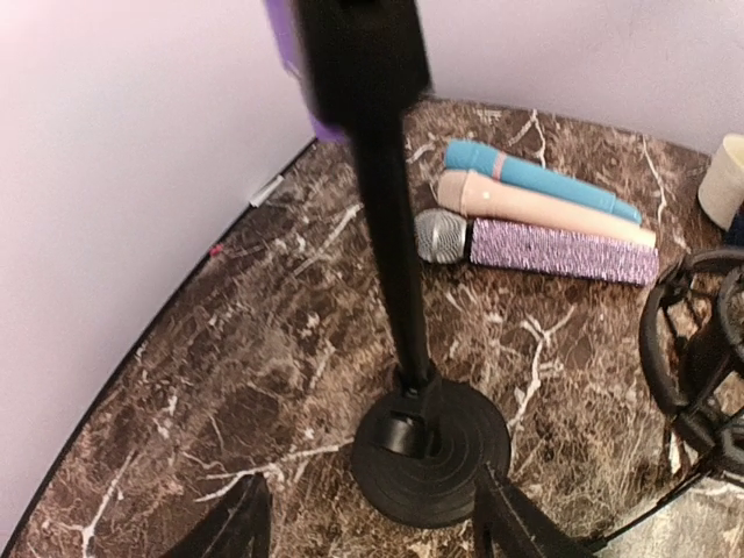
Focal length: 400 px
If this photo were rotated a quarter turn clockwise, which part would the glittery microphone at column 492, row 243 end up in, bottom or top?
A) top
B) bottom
B) bottom

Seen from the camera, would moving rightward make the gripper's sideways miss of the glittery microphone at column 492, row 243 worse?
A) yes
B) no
B) no

